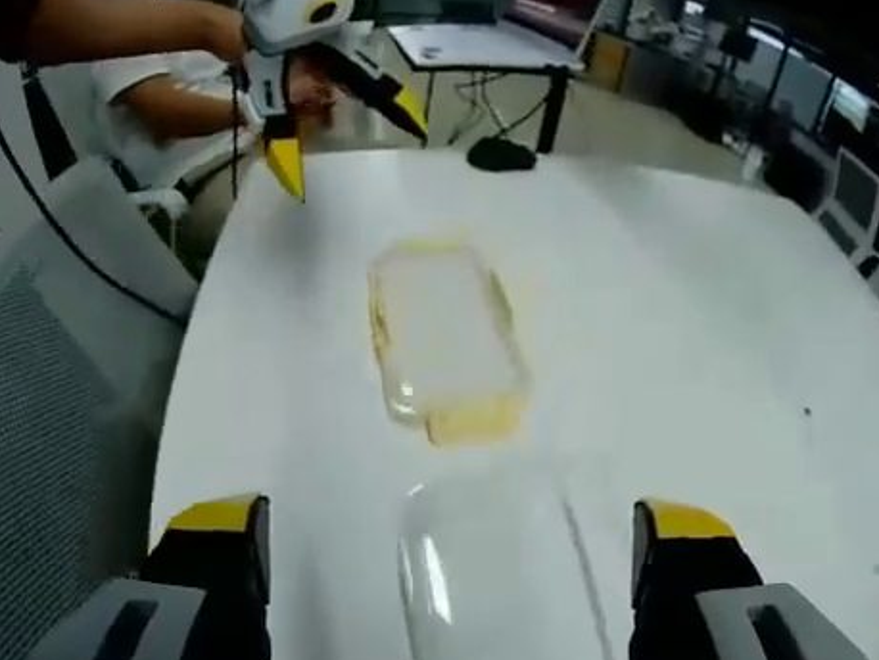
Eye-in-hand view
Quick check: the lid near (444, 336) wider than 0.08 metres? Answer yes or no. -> yes
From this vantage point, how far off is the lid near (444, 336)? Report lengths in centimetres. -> Around 31.9 centimetres.
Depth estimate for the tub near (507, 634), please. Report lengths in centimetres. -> I'd say 17.9 centimetres.
